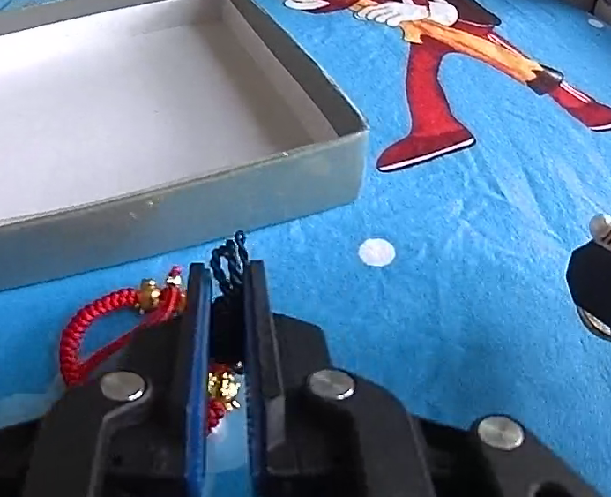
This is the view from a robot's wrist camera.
Prompt: Tell me the depth offset from the spot at <159, 211> to the spot at <204, 46>. Give it in millimetres. Roughly is fine. Number only.
Response: 108

Prompt: Range to the spot at <385, 132> (millimetres)? Roughly is fine. Number only.
Response: 231

Prompt: Guess how far the spot at <188, 393> is from the lens. Give it in millimetres. Roughly is fine. Number only.
Response: 73

Prompt: How far is the spot at <202, 70> from the spot at <188, 393> (millimetres)? Roughly is fine. Number only.
Response: 213

Prompt: distance from camera to the spot at <202, 70> (millimetres)? Roughly is fine. Number only.
Response: 253

Prompt: How big is the depth gap between the spot at <148, 109> and the spot at <328, 437> (millimetres)? Roughly is fine. Number only.
Response: 159

